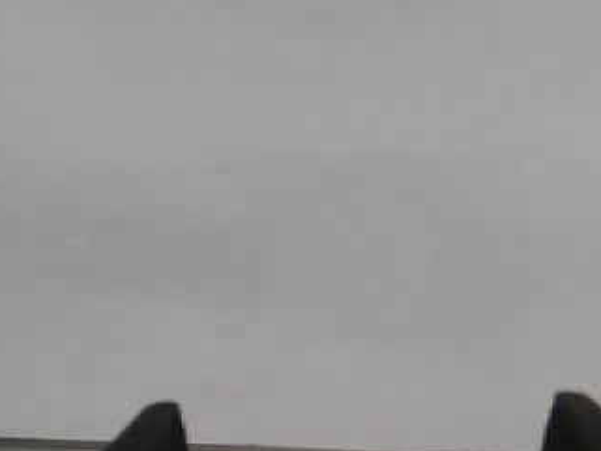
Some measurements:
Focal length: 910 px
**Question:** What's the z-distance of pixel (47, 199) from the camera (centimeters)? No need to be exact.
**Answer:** 28

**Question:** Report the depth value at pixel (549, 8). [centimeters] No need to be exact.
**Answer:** 24

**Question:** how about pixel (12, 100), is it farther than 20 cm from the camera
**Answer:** Yes

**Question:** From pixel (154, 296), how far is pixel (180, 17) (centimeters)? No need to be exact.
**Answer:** 8

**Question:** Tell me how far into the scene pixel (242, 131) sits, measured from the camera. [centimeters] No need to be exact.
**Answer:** 26

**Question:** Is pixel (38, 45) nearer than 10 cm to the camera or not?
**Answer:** No

